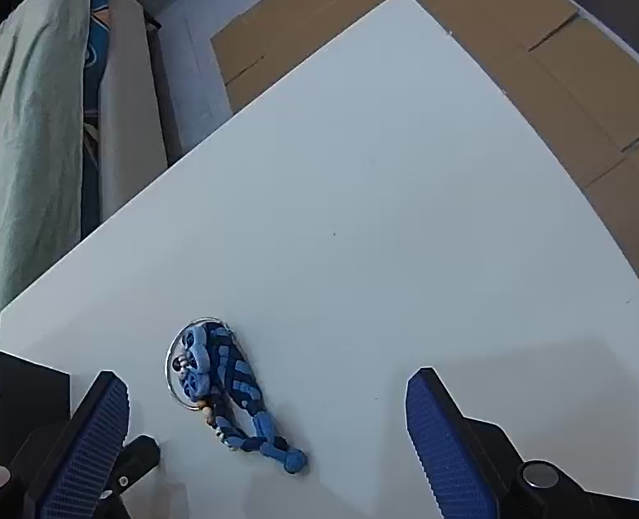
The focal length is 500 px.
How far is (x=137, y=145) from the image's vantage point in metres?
0.886

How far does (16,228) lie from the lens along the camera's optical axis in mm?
514

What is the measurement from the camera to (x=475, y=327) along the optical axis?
0.622 feet

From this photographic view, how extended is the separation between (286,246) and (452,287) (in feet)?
0.306

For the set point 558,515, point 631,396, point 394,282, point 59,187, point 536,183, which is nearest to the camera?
point 558,515

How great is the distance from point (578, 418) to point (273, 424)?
129 millimetres

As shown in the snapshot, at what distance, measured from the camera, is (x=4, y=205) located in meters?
0.538

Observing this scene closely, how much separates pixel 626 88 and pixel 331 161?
0.624 meters

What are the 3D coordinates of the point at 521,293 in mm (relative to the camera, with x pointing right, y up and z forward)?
(79, -13, 184)

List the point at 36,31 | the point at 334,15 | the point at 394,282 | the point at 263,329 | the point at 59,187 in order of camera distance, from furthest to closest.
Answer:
the point at 334,15
the point at 36,31
the point at 59,187
the point at 263,329
the point at 394,282

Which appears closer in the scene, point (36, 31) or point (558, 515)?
point (558, 515)

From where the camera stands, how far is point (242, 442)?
0.213 metres

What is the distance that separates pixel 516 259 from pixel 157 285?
0.699 ft

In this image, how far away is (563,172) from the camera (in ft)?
0.619

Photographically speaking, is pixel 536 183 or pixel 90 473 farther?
pixel 536 183

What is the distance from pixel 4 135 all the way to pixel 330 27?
71.9cm

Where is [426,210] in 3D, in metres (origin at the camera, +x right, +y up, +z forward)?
(0.048, 0.021, 0.221)

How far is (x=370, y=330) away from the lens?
0.216 meters

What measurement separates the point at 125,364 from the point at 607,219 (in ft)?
1.968

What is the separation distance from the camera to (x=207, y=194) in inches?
12.12

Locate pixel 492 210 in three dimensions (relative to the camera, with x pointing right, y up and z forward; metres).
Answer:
(0.073, 0.020, 0.202)

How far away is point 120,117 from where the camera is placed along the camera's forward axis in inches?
34.81

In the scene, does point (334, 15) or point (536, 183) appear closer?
point (536, 183)
